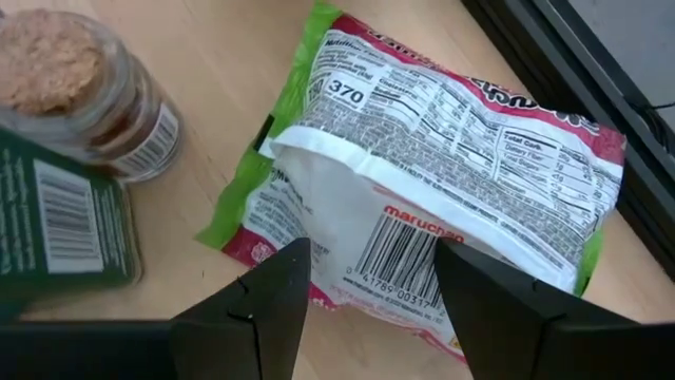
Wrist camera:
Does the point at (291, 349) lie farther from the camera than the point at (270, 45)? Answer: no
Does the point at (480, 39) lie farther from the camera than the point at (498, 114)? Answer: yes
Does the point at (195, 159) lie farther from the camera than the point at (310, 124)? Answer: yes
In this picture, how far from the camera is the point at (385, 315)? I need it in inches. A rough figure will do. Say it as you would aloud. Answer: four inches
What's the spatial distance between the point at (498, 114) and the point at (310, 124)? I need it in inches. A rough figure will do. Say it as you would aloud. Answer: three inches
